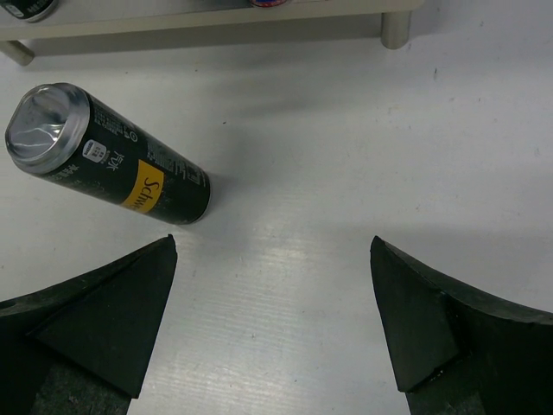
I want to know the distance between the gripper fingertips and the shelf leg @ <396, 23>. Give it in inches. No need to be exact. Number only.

9

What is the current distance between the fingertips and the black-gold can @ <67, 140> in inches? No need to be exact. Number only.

5

